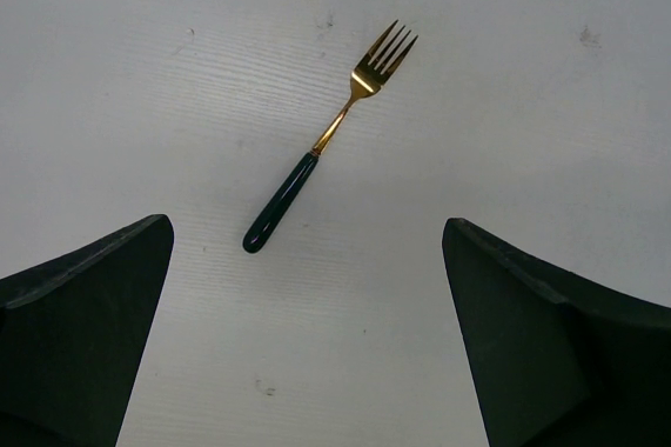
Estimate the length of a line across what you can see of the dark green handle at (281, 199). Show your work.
True size ≈ 8.3 cm
Endpoints: (246, 251), (313, 154)
Size in the image = √((313 − 246)² + (251 − 154)²) = 118 px
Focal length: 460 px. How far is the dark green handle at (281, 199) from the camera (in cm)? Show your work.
Depth = focal length × true size ÷ size in the image = 460 × 8.3 ÷ 118 = 32.4 cm
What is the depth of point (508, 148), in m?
0.34
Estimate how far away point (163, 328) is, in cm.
33.2
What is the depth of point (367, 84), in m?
0.33
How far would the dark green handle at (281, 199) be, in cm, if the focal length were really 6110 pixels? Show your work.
Depth = focal length × true size ÷ size in the image = 6110 × 8.3 ÷ 118 = 429.8 cm
